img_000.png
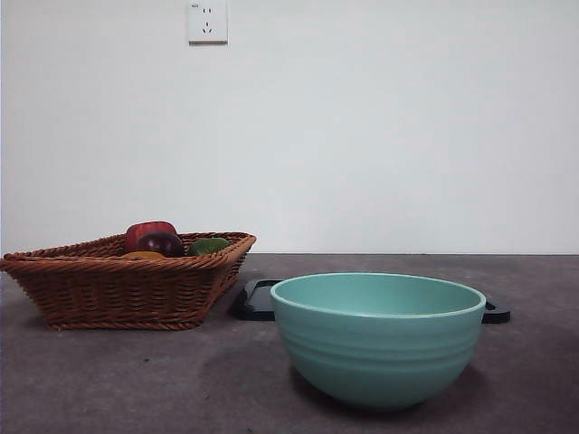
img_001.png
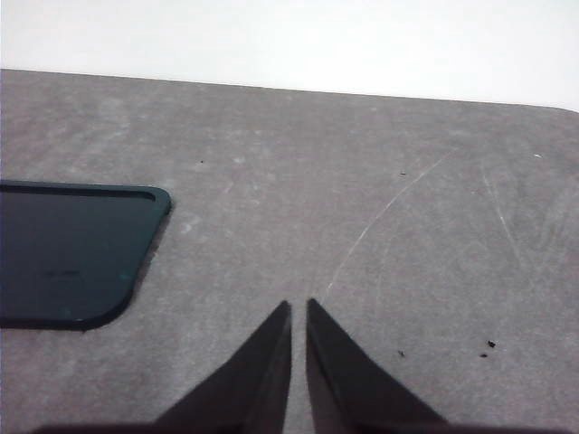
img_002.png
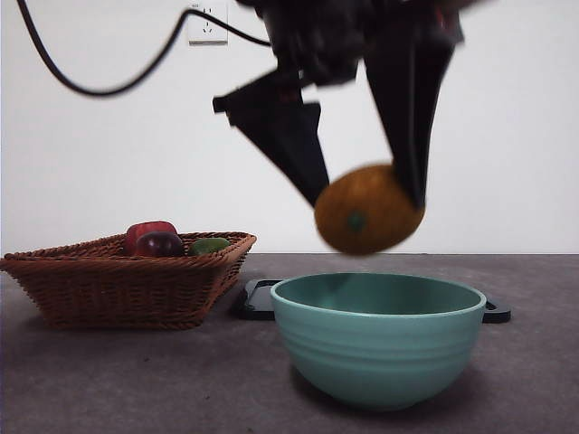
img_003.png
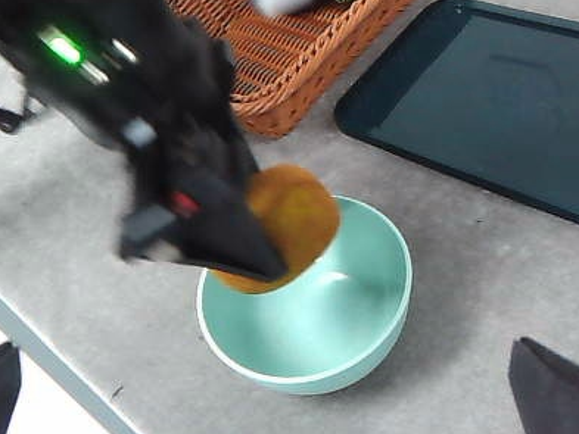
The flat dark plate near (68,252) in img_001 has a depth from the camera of 30.5 centimeters.
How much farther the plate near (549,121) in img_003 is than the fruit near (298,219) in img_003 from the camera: 13.9 centimeters.
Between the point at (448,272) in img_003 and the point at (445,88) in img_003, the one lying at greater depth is the point at (445,88) in img_003.
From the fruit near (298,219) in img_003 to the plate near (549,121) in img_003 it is 22.9 centimeters.
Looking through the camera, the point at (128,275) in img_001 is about 28.6 centimeters away.
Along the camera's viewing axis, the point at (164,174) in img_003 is 26.0 centimeters out.
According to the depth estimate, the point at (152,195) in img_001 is 37.4 centimeters from the camera.
